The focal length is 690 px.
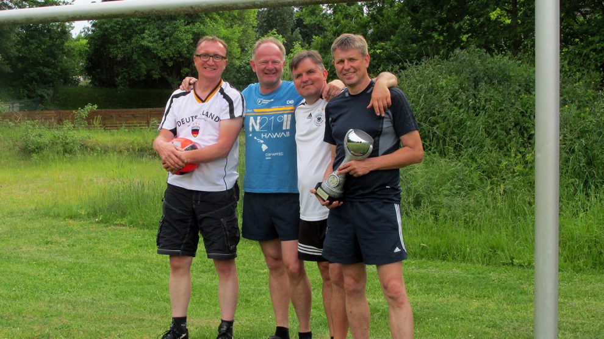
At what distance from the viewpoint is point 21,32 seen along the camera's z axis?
131ft

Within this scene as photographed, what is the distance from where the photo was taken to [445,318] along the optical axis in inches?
209

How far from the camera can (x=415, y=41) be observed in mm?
15094

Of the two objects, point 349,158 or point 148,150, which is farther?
point 148,150

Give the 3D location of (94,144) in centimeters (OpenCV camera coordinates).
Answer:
(-617, -75, 2053)

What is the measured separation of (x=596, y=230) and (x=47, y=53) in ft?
135

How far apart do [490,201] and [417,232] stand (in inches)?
45.0

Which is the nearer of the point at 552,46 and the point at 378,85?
the point at 552,46

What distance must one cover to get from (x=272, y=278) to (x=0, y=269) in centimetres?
406

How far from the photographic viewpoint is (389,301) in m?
3.64

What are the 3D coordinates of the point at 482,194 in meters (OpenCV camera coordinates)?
(2.36, 0.33, 9.02)

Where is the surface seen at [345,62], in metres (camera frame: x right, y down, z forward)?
(0.23, -0.57, 3.69)

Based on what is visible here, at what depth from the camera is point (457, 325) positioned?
16.7 ft

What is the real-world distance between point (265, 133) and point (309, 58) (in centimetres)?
56

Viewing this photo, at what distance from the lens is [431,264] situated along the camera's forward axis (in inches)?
288

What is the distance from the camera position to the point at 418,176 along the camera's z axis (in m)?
9.40

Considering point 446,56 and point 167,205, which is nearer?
point 167,205

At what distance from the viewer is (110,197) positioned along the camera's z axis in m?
11.0

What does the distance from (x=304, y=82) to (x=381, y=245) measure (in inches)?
43.5

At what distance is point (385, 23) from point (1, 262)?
10.6 meters

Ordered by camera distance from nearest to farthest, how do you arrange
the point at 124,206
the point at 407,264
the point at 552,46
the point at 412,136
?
the point at 552,46, the point at 412,136, the point at 407,264, the point at 124,206

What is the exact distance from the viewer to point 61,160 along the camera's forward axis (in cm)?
1809

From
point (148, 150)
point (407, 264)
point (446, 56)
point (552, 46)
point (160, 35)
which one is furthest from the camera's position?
point (160, 35)
